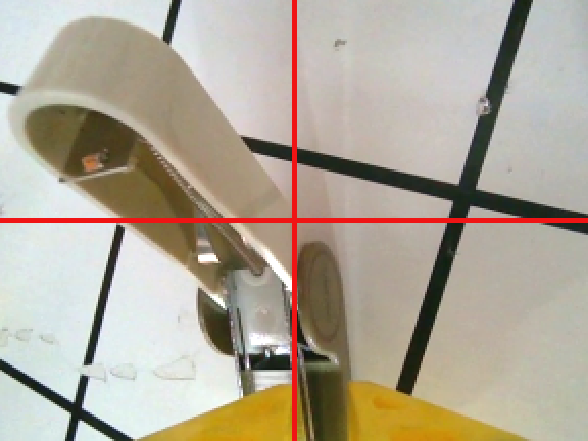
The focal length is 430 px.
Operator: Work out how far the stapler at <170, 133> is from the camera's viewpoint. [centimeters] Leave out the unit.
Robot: 6.1
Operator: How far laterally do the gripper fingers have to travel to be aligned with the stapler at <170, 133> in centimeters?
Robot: left 2.2
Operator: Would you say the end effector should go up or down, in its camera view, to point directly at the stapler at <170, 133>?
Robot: up
